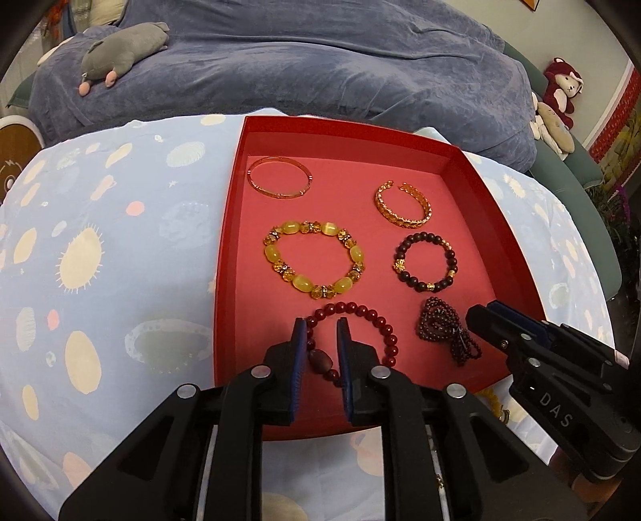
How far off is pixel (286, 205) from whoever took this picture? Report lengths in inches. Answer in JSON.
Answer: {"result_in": 8.1}
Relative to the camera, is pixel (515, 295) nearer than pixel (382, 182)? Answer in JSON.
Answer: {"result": true}
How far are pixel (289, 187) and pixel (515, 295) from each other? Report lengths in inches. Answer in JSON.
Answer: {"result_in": 9.2}
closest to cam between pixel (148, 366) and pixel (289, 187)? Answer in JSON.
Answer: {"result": "pixel (148, 366)"}
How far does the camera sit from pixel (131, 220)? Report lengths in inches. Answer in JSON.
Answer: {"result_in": 6.6}
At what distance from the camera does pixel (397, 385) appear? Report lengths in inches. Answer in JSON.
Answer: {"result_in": 2.7}
